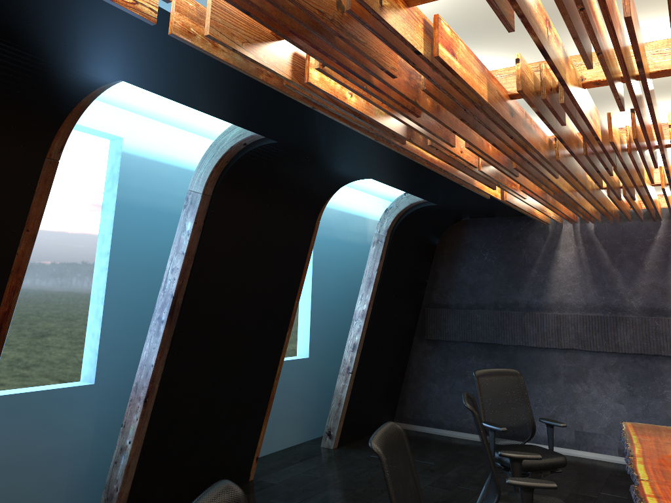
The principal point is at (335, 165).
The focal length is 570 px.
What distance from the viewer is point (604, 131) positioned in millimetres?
4003

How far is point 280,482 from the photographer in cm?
586

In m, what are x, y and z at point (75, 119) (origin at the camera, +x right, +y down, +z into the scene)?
(-1.64, -0.29, 3.62)

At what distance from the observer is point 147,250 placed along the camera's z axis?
5636 mm

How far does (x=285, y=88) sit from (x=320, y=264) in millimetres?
5432

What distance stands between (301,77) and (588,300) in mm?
6144

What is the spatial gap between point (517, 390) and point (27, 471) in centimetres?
427

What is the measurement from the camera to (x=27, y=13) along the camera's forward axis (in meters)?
2.54

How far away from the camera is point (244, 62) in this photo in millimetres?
2802

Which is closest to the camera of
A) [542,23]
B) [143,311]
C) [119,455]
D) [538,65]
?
[542,23]

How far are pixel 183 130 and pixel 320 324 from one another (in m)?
3.52

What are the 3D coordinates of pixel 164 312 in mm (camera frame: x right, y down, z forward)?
(-1384, 1186, 4643)

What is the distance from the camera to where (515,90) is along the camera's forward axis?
11.4 ft

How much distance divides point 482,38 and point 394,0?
165cm

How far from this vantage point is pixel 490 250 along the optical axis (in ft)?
27.3

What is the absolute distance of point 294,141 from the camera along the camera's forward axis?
450cm

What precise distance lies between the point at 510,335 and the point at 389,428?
216 inches

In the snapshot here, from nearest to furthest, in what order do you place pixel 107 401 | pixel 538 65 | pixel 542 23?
pixel 542 23 → pixel 538 65 → pixel 107 401

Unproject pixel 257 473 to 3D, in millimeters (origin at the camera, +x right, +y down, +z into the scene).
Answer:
(-833, 3283, 6112)

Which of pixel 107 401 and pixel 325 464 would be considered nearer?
pixel 107 401

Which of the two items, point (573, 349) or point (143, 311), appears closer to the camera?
point (143, 311)

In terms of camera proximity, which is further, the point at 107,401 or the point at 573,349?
the point at 573,349

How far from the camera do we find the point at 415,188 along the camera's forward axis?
6255 millimetres
